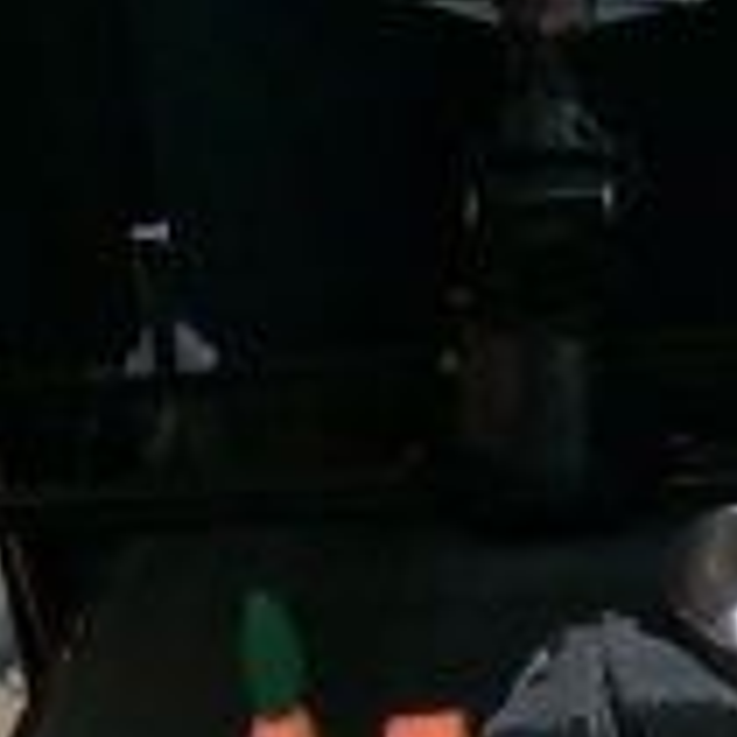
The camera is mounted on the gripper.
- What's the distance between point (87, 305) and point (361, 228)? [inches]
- 9.2 inches
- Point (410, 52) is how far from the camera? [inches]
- 34.1 inches
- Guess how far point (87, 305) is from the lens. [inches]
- 37.8 inches
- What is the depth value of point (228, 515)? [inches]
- 32.3 inches
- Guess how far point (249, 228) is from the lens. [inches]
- 36.0 inches
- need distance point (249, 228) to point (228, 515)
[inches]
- 7.4 inches
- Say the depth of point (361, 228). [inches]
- 35.6 inches
